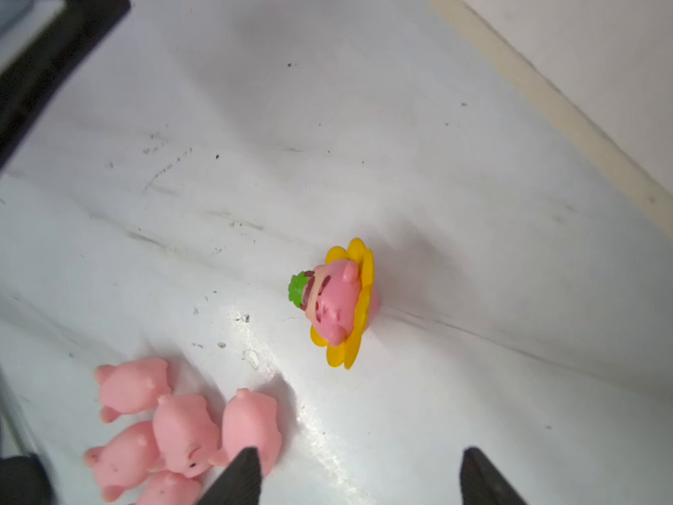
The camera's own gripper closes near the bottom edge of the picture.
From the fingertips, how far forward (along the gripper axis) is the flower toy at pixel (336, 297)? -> ~0.058 meters
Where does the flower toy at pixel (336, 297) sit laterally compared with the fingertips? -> Left by 0.011 meters
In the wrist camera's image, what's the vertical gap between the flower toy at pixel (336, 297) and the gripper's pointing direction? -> Up by 0.021 meters
